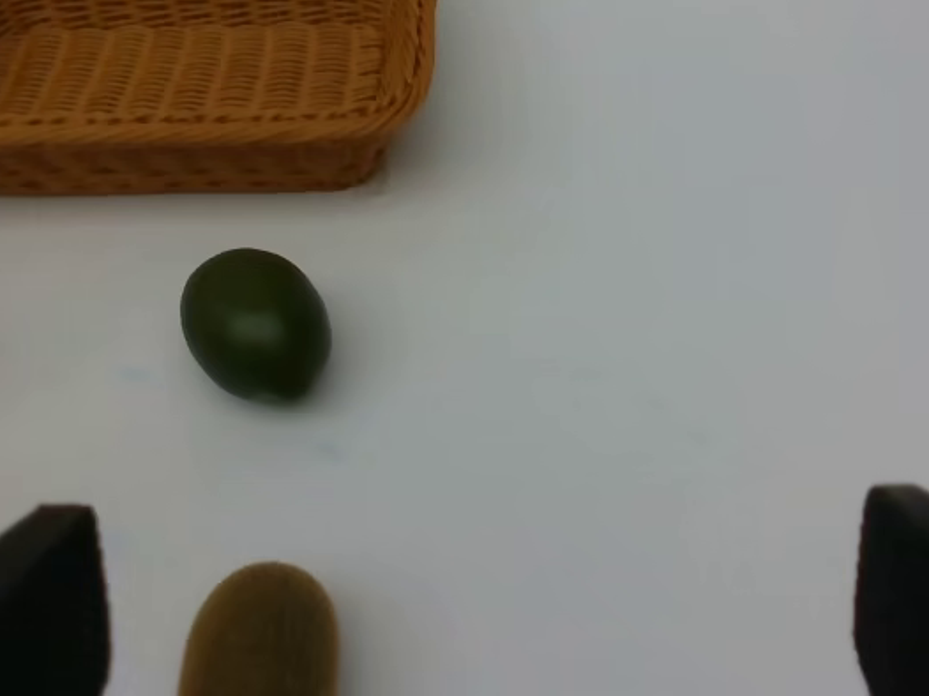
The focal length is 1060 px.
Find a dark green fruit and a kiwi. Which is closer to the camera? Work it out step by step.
Dark green fruit: at (251, 325), depth ≈ 42.9 cm
Kiwi: at (258, 633), depth ≈ 34.9 cm
Depths: 34.9 < 42.9
Answer: kiwi
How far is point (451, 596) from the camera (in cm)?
40.0
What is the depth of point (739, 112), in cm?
58.9
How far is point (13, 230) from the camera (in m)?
0.55
